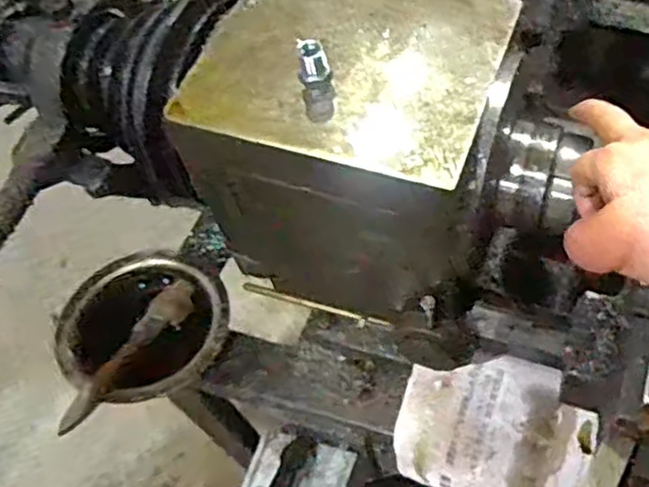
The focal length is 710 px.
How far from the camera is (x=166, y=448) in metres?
1.424

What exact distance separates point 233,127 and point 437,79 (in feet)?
0.388

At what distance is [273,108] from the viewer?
406 mm

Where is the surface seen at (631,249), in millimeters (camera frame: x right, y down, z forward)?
(161, 4, 347)

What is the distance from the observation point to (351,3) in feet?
1.443

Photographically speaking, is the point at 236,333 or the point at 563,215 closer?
the point at 563,215

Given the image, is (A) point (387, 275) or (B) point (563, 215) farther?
(A) point (387, 275)

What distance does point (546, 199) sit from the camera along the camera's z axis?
0.422m

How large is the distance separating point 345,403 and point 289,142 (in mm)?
312

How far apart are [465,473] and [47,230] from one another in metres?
1.243

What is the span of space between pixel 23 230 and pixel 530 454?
4.133 feet

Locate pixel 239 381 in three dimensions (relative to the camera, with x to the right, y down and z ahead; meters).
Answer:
(-0.068, 0.120, 0.655)

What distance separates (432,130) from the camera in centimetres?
38.7

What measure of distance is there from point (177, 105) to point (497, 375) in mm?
331

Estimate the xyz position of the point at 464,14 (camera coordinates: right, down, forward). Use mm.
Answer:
(88, -144, 426)

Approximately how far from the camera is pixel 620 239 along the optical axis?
0.350 m

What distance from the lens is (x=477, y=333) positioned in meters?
0.509

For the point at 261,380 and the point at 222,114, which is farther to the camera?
the point at 261,380

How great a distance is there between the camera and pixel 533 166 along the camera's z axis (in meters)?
0.419

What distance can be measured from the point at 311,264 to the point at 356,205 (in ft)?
0.216

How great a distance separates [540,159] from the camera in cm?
41.9
